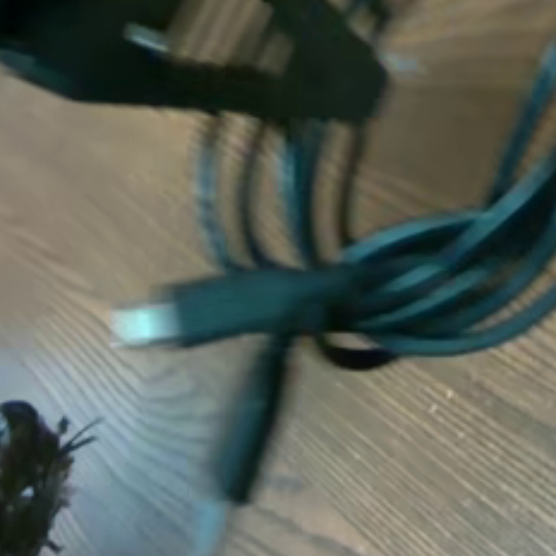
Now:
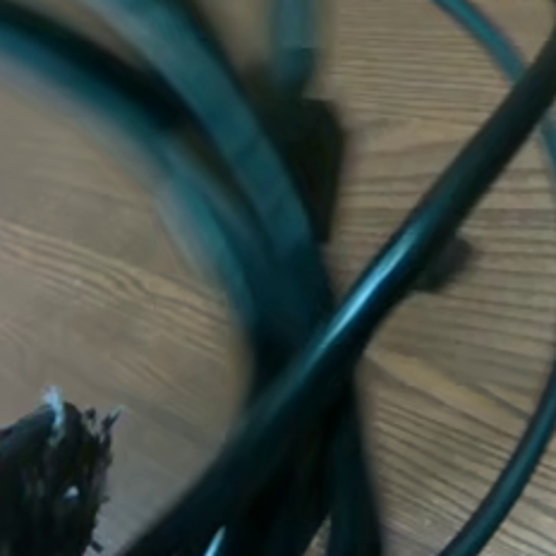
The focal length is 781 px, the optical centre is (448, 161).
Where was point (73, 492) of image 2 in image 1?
on the gripper
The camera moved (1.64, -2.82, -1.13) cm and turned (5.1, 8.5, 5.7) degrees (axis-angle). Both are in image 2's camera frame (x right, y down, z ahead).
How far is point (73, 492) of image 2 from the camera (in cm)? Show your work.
Same point in image 1: it moves with the camera, so can't triangulate
Estimated depth ≈ 8.5 cm
